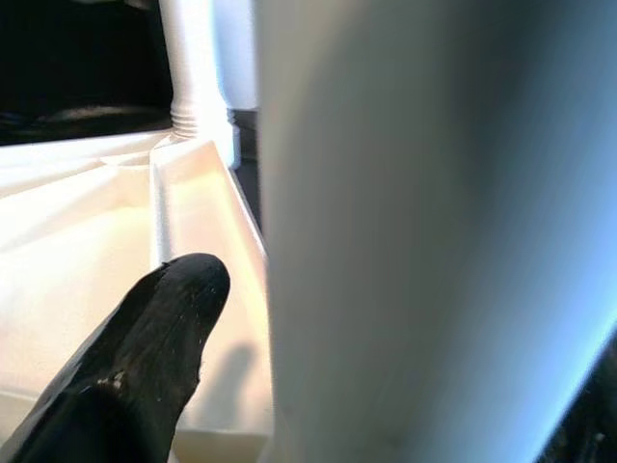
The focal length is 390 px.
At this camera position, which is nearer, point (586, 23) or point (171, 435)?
point (171, 435)

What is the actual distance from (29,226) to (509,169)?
0.253m

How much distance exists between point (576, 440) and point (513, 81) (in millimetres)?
87

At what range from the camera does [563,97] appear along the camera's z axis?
0.101m

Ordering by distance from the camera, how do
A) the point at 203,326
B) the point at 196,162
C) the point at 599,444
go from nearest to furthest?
1. the point at 599,444
2. the point at 203,326
3. the point at 196,162

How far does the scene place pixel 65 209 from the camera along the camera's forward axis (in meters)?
0.240

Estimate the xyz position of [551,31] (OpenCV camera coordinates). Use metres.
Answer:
(0.064, -0.051, 0.101)

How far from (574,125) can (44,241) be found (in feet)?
0.833

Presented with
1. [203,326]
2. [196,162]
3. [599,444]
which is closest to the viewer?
[599,444]

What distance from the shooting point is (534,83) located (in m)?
0.102

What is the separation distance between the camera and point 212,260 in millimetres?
93

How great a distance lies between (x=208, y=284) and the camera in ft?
0.264

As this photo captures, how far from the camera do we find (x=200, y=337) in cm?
8.4

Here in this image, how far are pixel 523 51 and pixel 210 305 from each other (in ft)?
0.339

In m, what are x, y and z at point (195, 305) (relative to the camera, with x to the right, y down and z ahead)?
(-0.022, 0.015, 0.076)

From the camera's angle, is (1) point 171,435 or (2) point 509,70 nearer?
(1) point 171,435

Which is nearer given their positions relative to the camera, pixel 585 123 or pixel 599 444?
pixel 599 444

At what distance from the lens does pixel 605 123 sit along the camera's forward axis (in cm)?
10.2

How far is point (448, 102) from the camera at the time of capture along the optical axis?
0.379 ft

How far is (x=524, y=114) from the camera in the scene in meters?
0.105

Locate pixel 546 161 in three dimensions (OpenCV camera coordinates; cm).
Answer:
(6.6, -1.8, 10.7)

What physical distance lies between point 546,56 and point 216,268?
0.330 feet

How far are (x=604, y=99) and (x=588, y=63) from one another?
0.037 ft
